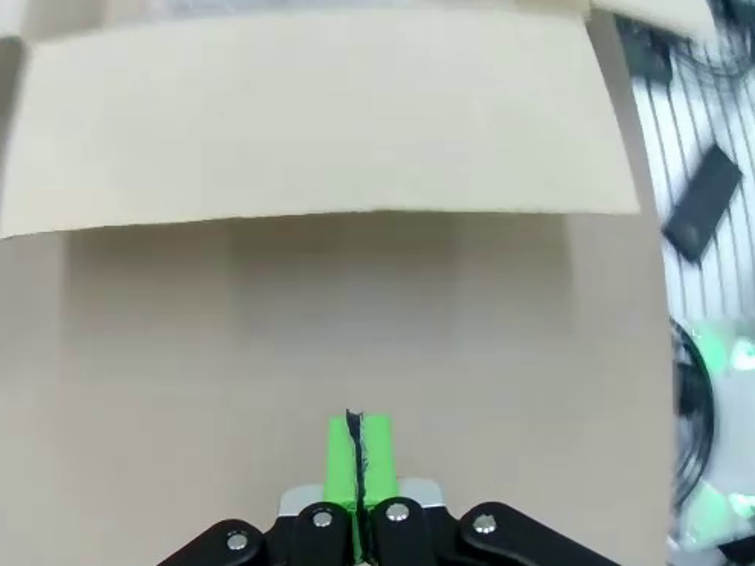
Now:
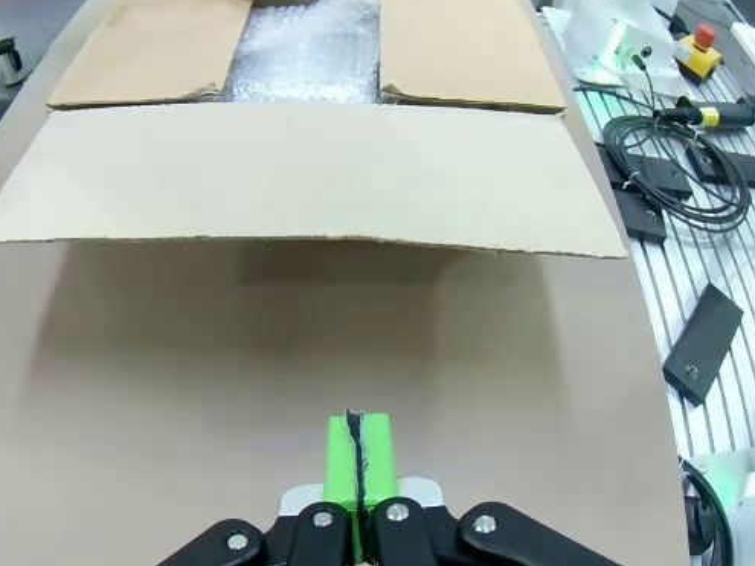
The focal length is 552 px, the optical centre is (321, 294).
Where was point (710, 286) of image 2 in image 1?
[714, 146]
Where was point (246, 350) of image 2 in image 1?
[266, 258]
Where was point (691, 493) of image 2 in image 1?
[681, 358]
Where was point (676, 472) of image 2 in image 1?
[668, 366]
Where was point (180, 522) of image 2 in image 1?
[226, 433]
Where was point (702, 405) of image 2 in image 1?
[698, 265]
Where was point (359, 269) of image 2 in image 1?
hidden
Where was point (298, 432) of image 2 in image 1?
[324, 338]
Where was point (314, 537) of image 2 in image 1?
on the gripper
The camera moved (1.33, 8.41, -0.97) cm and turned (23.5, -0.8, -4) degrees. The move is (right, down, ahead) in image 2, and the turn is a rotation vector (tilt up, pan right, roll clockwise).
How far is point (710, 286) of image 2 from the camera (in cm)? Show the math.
Same point in image 1: (714, 146)
Lens distortion: too large to triangulate
Depth ≈ 53.4 cm
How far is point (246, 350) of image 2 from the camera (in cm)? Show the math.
Same point in image 1: (266, 258)
Lens distortion: small
With the camera's turn undone = (266, 258) rotated by (-23.5, 0.8, 4) degrees = (265, 488)
Parallax in y = 488 - 350 = 138 px
Pixels from centre = 488 - 294 = 194 px
Depth = (focal length · move down - pixels from centre · move ahead) / parallax = (552 · 8.41 - 194 · (-0.97)) / 138 = (4642.32 - (-188.18)) / 138 = 4830.5 / 138 = 35.0 cm
